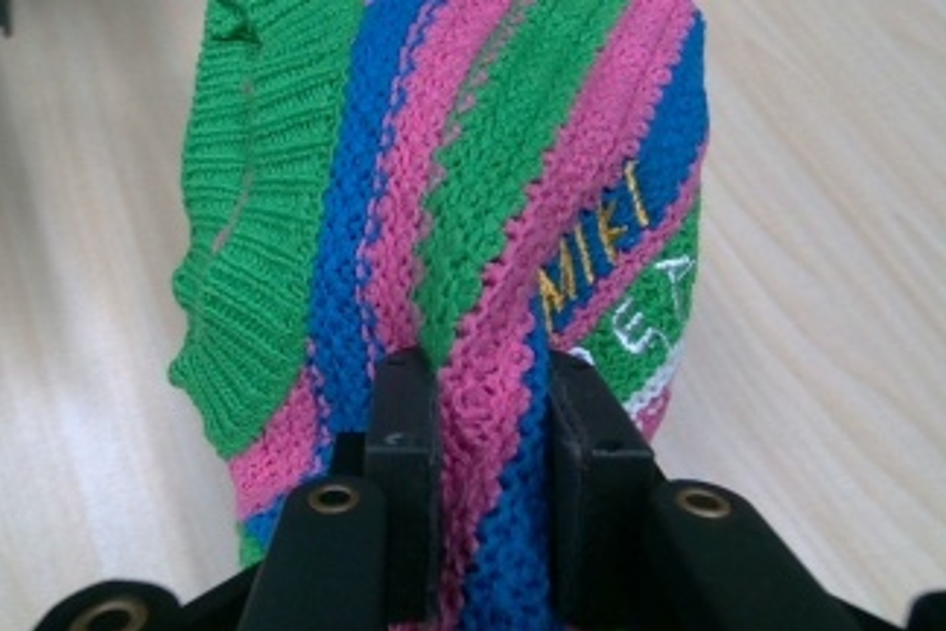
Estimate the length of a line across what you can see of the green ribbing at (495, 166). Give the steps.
True span ≈ 1.3 cm
Edges: (450, 144), (528, 183)
Apparent span = √((528 - 450)² + (183 - 144)²) = 87 px
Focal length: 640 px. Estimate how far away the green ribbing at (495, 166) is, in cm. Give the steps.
Distance from the camera = focal length · true span / apparent span = 640 · 1.3 / 87 = 9.6 cm
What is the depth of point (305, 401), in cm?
10.7
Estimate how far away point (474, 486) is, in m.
0.083
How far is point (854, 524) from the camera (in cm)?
20.5
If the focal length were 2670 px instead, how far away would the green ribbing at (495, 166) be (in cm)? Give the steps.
Distance from the camera = focal length · true span / apparent span = 2670 · 1.3 / 87 = 39.9 cm
